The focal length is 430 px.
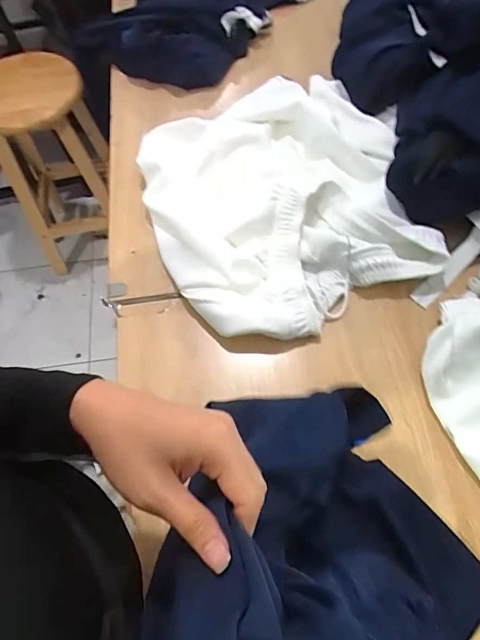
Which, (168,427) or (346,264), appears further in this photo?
(346,264)

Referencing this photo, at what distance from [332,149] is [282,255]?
198 mm

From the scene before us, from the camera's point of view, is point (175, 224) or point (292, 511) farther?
point (175, 224)

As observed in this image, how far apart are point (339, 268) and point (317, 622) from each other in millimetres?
428

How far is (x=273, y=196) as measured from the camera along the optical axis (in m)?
0.58

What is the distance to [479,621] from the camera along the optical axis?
15.93 inches

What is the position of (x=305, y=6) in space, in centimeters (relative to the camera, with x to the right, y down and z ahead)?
(13.3, -63.2, 87.1)

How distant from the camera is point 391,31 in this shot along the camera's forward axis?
0.70 meters

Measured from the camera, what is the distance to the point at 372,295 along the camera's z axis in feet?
1.87

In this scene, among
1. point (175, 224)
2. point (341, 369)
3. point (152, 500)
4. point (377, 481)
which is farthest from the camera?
point (175, 224)

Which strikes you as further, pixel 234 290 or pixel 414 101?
pixel 414 101

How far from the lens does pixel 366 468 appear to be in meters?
0.46

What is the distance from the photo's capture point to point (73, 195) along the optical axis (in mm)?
1829

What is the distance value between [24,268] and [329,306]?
1460 mm

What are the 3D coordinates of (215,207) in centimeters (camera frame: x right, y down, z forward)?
(-3.4, -15.6, 59.9)

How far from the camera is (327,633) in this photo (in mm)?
209

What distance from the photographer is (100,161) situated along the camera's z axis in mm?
1588

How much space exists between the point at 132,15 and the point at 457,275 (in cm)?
75.2

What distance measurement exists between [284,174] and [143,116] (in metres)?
0.32

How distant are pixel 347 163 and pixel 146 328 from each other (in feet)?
1.27

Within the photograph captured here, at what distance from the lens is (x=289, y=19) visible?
33.73 inches

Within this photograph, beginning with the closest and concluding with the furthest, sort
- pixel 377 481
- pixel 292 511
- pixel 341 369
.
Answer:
pixel 292 511, pixel 377 481, pixel 341 369

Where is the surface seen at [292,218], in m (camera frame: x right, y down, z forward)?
(0.071, -0.136, 0.579)
